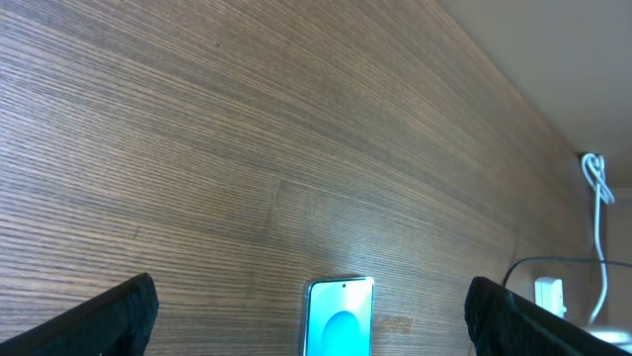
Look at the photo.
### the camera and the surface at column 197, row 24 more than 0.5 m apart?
Nope.

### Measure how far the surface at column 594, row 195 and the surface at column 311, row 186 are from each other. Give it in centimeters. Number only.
82.0

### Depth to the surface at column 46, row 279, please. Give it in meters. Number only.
0.161

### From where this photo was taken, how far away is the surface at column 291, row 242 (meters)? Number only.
0.248

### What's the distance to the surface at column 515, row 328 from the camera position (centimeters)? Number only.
7.3

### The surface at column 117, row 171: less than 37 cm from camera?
Yep.

